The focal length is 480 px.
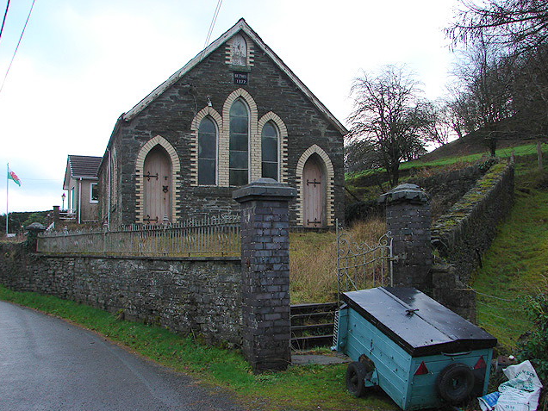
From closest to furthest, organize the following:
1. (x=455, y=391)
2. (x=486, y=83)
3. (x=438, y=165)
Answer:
1. (x=455, y=391)
2. (x=486, y=83)
3. (x=438, y=165)

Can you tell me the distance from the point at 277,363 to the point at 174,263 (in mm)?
3610

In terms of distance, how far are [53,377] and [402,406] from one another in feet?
19.0

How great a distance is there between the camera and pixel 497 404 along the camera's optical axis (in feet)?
18.7

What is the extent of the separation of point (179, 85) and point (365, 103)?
12.1 meters

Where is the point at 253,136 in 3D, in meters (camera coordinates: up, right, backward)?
(2.68, -0.79, -18.71)

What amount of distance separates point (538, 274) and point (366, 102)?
16209 mm

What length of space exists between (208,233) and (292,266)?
128 inches

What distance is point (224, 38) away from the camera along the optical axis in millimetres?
18380

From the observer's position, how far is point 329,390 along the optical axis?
267 inches

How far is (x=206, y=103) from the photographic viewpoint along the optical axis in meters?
18.1

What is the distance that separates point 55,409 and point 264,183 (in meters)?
4.58

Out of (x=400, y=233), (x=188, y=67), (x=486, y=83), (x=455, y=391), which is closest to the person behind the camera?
(x=455, y=391)

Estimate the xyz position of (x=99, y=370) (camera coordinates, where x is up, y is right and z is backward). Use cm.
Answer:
(-292, -308, -851)

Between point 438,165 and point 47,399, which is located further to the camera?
point 438,165

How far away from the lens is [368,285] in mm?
10569

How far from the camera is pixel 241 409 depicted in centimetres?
633

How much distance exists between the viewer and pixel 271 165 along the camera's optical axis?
62.4 ft

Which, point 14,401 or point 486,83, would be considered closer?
point 14,401

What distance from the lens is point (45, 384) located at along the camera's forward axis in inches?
304

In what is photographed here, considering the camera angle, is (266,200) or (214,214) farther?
(214,214)

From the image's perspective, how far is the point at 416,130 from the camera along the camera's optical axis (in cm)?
2558

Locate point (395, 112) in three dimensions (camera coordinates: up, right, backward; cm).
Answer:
(500, 650, -2591)
